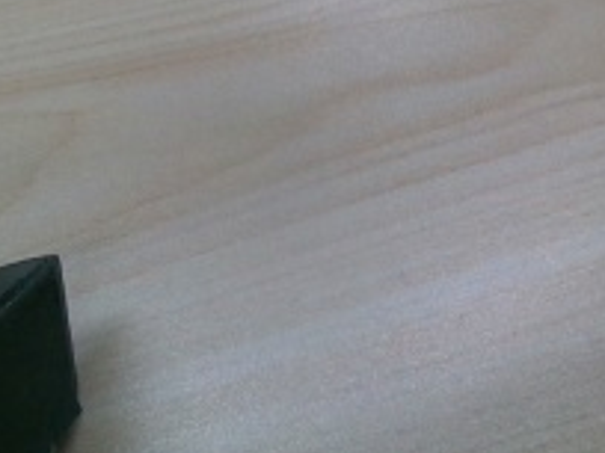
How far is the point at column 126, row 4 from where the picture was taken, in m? Roughly 0.138 m.
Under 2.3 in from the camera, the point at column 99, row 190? No.
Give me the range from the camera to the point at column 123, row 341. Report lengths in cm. Maybe 10.5 cm.
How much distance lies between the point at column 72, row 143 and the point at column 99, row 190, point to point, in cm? Around 1.2 cm, point to point.
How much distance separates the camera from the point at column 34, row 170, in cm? That's 12.0 cm.
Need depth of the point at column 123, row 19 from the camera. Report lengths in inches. The depth is 5.4 in.
